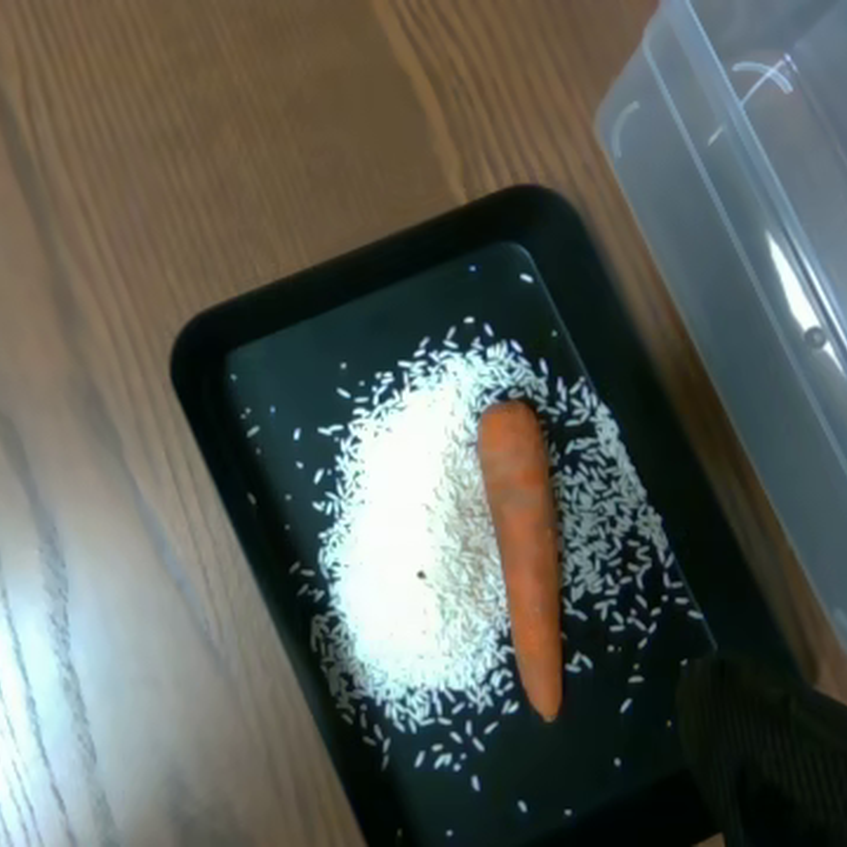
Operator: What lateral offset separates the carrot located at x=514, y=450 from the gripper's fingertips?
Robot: 83 millimeters right.
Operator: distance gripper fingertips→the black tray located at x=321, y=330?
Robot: Around 270 millimeters.
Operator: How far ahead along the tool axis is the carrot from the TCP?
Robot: Around 217 millimeters.
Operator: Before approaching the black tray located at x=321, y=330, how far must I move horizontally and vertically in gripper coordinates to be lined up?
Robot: 1 millimeter right and 44 millimeters down.
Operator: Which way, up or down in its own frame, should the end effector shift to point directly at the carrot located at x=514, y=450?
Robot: It's down in the gripper's frame.
